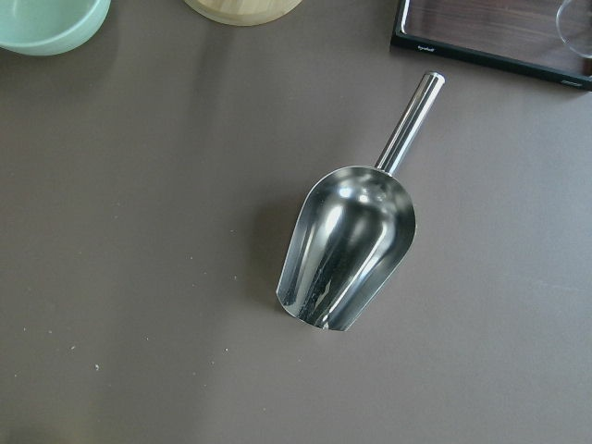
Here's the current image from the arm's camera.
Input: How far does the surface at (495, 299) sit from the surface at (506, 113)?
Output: 7.1 inches
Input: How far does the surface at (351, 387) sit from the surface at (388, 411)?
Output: 1.5 inches
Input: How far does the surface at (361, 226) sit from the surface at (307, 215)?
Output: 2.0 inches
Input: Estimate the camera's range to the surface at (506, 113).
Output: 16.4 inches
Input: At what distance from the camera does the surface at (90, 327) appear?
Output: 14.8 inches
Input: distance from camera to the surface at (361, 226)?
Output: 14.8 inches
